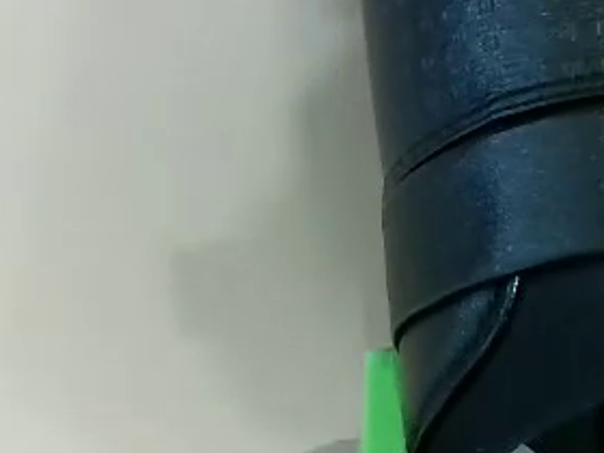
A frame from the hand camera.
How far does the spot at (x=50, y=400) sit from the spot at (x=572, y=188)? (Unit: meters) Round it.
0.20 m
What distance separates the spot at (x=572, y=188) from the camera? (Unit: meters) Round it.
0.09 m
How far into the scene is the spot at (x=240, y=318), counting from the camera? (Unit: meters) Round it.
0.23 m
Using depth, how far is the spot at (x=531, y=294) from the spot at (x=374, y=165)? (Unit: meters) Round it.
0.13 m
